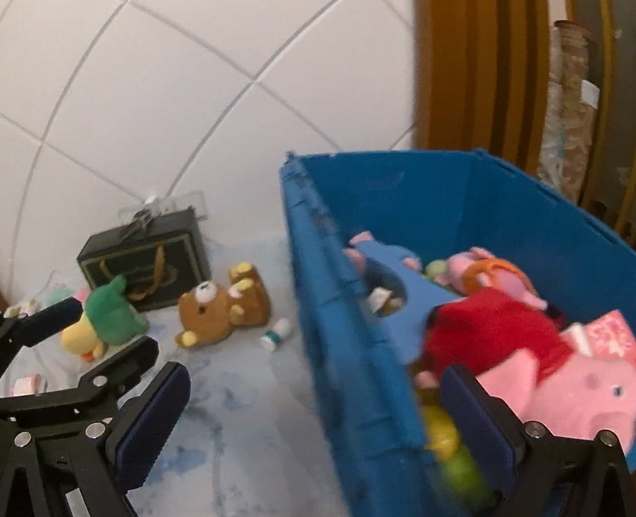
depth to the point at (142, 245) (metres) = 0.518
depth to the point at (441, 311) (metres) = 0.215
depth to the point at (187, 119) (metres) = 0.621
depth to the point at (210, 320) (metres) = 0.486
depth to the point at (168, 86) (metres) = 0.560
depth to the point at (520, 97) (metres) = 0.647
